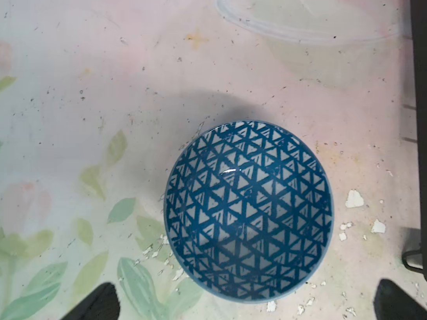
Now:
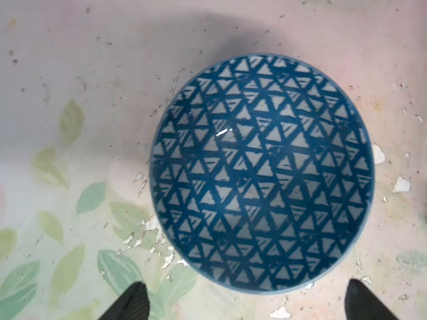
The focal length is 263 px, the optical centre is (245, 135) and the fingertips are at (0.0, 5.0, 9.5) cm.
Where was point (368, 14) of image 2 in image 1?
[347, 92]
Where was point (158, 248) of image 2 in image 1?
[171, 261]
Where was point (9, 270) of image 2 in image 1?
[39, 268]
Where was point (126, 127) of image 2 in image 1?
[159, 155]
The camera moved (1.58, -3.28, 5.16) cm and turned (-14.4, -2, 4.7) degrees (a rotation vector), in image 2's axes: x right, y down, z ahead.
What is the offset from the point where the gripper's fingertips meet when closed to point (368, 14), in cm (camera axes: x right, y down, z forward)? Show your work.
Match in image 1: (347, 92)
Lens distortion: small
Without the rotation = (347, 92) rotated by (14.4, 2, -4.7) degrees = (360, 9)
Parallax in x = 360 − 368 = -8 px, too small to triangulate
Depth ≈ 22.5 cm
Right of the camera ≈ 10.6 cm
Down from the camera ≈ -9.7 cm
From the fingertips = (right, down, depth) − fingertips = (10.6, -9.7, 22.5) − (0.0, 5.0, 9.5) = (10.6, -14.7, 13.0) cm
Between the fingers? no
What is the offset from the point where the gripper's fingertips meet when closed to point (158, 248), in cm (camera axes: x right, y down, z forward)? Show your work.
Match in image 1: (171, 261)
Lens distortion: small
Without the rotation = (171, 261) rotated by (14.4, 2, -4.7) degrees = (194, 191)
Parallax in y = 191 − 248 = -57 px
Pixels from centre = 191 − 135 = 56 px
Depth = (focal length × move down − pixels from centre × move ahead) ÷ parallax = (263 × (-3.28) − 56 × 5.16) ÷ (-57) = (-862.64 − 288.96) ÷ (-57) = -1151.6 ÷ (-57) = 20.2 cm
Right of the camera ≈ -6.7 cm
Down from the camera ≈ 8.1 cm
From the fingertips = (right, down, depth) − fingertips = (-6.7, 8.1, 20.2) − (0.0, 5.0, 9.5) = (-6.7, 3.1, 10.7) cm
Between the fingers? no
